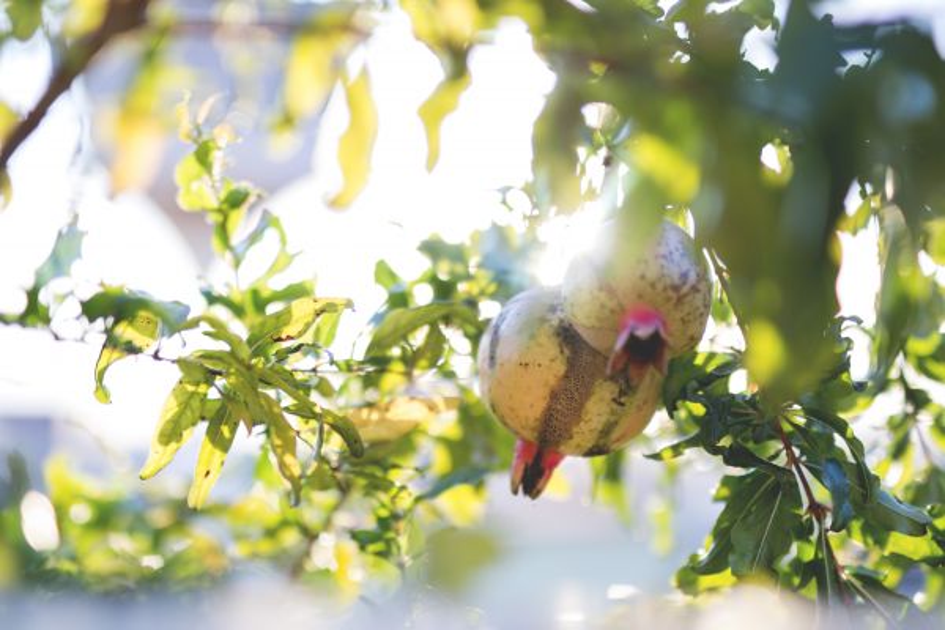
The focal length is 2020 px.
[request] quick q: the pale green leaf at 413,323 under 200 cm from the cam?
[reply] Yes
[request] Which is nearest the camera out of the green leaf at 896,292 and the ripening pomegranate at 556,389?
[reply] The green leaf
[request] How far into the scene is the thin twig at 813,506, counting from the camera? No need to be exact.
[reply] 99 cm
